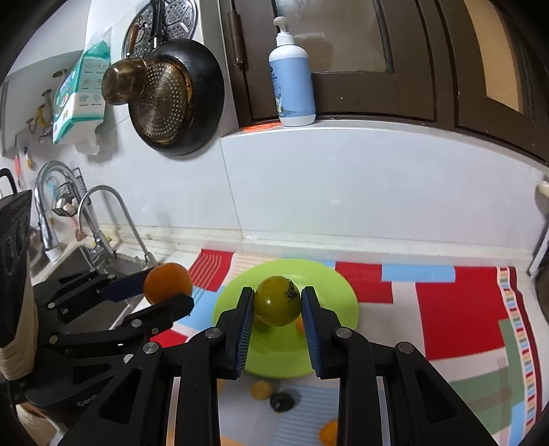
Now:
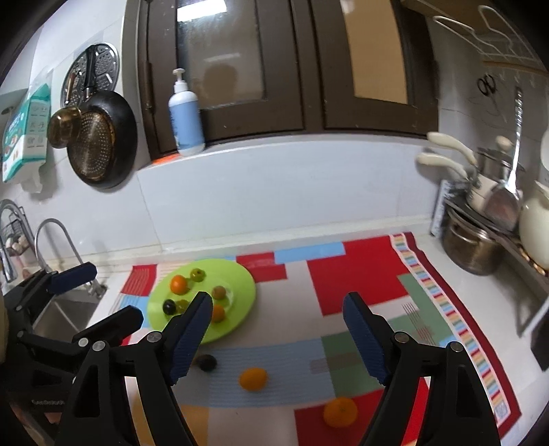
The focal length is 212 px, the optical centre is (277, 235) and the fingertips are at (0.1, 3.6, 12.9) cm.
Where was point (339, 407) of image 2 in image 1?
out of view
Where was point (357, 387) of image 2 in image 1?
out of view
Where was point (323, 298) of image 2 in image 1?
[429, 336]
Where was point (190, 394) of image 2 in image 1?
[254, 438]
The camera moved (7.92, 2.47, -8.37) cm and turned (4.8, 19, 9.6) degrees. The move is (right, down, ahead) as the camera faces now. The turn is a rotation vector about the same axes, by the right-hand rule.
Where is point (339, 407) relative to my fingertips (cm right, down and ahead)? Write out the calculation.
In image 1: out of view, so can't triangulate
Depth by eye ~ 16.9 cm
Right of the camera ~ 6.8 cm
Down from the camera ~ 18.9 cm
From the fingertips = (right, down, depth) - fingertips = (6.8, 18.9, 16.9) - (0.1, 3.6, 12.9) = (6.7, 15.3, 4.0) cm
Would the fingertips close on that exact spot? no
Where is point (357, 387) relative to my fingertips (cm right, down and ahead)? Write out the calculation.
In image 1: out of view, so can't triangulate
Depth by eye ~ 21.0 cm
Right of the camera ~ 10.5 cm
Down from the camera ~ 19.9 cm
From the fingertips = (right, down, depth) - fingertips = (10.5, 19.9, 21.0) - (0.1, 3.6, 12.9) = (10.4, 16.3, 8.1) cm
Would the fingertips close on that exact spot? no
